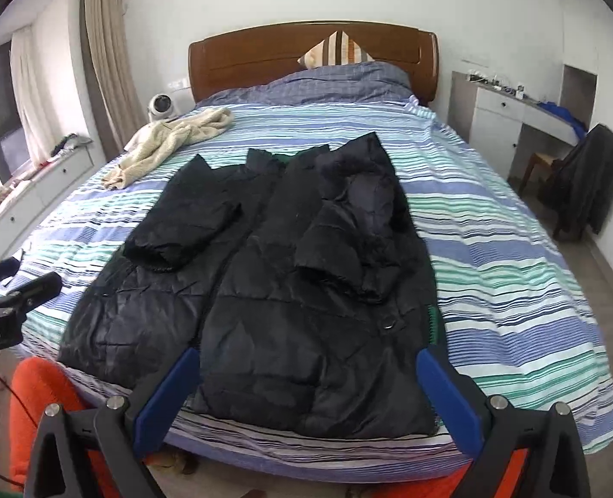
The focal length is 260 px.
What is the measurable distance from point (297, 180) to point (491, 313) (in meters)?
0.43

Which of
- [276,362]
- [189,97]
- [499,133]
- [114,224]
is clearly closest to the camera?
[276,362]

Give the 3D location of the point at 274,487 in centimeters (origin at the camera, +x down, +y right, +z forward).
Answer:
(66.3, -9.2, 51.1)

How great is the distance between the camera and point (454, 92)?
1506 millimetres

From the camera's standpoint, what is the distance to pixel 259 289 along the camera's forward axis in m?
0.29

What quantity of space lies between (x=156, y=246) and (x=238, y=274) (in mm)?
134

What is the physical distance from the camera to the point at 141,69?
5.518ft

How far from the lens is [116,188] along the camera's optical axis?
0.67m

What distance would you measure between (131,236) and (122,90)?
7.882ft

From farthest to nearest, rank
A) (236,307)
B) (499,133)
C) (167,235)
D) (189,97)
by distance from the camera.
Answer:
(189,97), (499,133), (167,235), (236,307)

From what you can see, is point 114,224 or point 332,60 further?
point 332,60

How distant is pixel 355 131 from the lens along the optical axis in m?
0.90

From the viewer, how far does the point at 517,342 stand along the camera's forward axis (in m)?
0.25

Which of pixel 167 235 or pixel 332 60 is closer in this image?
pixel 167 235

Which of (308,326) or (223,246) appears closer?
(308,326)

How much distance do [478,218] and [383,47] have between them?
1.61 meters

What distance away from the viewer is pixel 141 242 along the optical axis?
0.33 meters

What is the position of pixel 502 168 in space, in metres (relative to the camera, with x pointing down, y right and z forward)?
(-0.613, 1.421, 1.474)

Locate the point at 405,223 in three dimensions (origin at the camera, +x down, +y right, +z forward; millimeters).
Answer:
(-40, 149, 376)

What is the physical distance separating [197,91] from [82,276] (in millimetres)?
1921

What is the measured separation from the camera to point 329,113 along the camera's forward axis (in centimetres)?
110.6

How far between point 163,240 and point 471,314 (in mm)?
437

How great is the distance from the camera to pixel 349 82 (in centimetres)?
133.5
